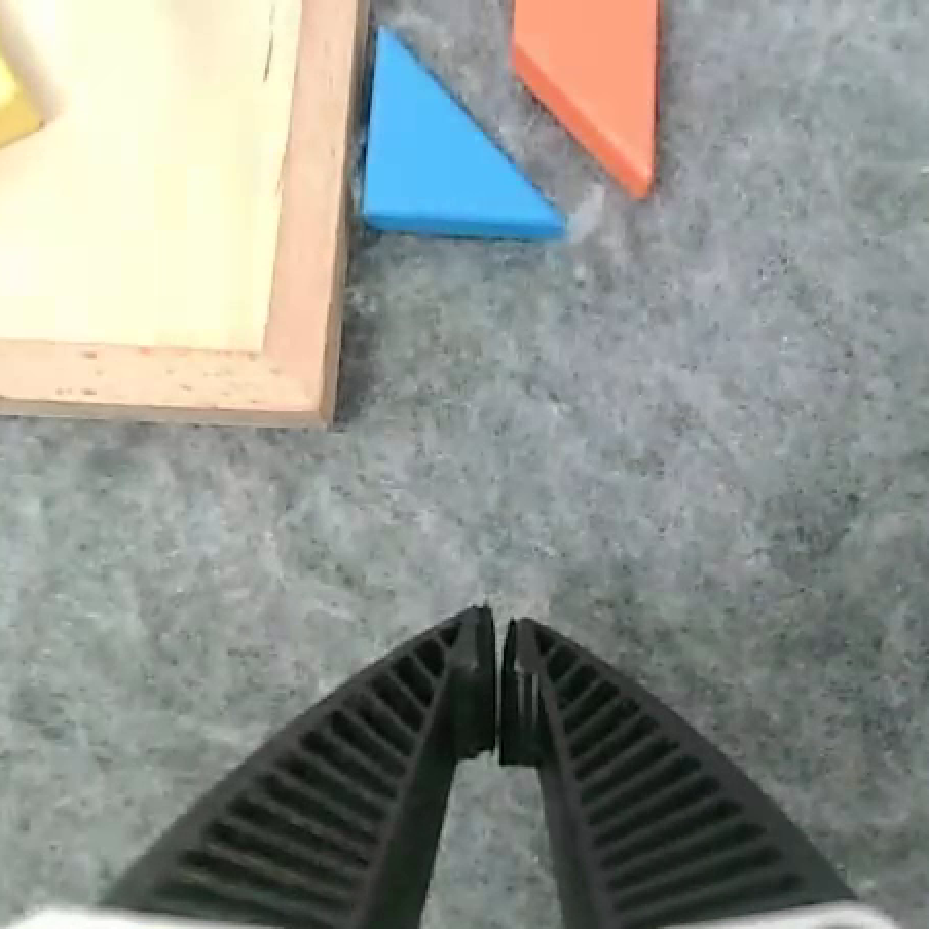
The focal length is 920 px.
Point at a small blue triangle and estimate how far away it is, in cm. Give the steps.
Location: (440, 179)
Edges: (371, 225), (478, 126)
Apparent span = √((478 - 371)² + (225 - 126)²) = 146 px
Real span ≈ 2.5 cm
Distance from the camera = focal length · real span / apparent span = 920 · 2.5 / 146 = 15.8 cm
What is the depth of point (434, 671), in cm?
12.1
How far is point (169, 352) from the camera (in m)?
0.145
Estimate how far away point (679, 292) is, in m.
0.162
